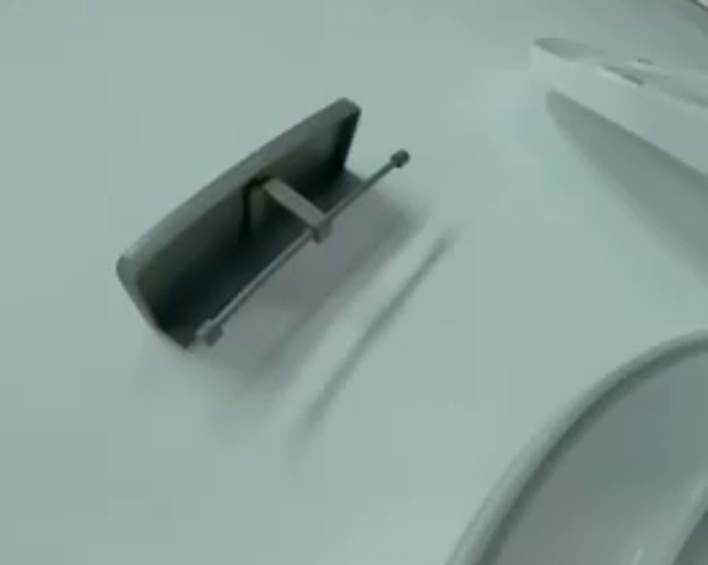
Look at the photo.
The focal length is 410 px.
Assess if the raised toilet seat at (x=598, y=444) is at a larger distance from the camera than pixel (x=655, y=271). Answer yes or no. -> no
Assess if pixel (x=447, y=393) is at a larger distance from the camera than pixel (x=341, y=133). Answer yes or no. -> no
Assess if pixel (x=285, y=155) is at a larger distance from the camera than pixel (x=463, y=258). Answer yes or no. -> no
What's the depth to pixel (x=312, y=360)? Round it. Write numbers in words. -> forty centimetres
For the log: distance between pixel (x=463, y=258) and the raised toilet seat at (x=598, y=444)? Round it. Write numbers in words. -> thirty-nine centimetres
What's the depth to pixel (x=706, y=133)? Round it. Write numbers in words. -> forty-four centimetres
